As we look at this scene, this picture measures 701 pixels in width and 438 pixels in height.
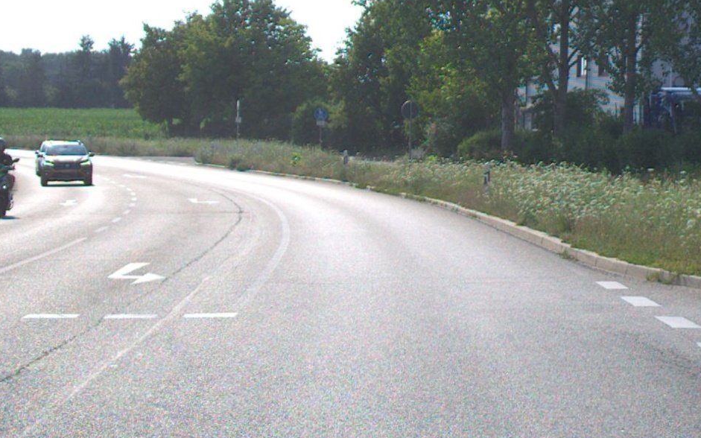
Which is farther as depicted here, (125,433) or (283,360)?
(283,360)

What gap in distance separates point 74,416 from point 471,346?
530 centimetres

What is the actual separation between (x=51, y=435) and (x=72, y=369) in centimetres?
369

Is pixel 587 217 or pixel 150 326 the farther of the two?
pixel 587 217

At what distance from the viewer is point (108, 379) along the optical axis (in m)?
16.7

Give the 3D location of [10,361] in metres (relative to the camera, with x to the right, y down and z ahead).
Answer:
(-2.40, 1.00, 18.12)

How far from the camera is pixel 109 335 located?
20.5m

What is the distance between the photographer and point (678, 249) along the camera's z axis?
2995 cm

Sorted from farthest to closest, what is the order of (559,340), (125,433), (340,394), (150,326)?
(150,326) → (559,340) → (340,394) → (125,433)

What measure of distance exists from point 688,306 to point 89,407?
10.3 m

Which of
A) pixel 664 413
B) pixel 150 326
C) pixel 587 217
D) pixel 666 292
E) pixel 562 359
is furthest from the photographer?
pixel 587 217

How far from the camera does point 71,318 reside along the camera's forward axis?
22608mm

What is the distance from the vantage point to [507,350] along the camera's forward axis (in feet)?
61.8

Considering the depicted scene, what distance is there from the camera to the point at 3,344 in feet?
64.9

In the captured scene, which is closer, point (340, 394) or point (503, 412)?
point (503, 412)

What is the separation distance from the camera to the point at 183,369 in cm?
1736

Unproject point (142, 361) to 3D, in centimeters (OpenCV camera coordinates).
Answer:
(-146, 100, 1811)

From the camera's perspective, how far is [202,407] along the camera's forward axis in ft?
49.1

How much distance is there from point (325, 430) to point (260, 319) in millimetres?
8768

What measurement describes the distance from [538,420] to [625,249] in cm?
1842

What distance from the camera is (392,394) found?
15.6 m

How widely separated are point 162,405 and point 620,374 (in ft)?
11.3

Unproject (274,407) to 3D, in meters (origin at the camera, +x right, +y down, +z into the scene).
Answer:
(-0.45, 1.09, 15.00)
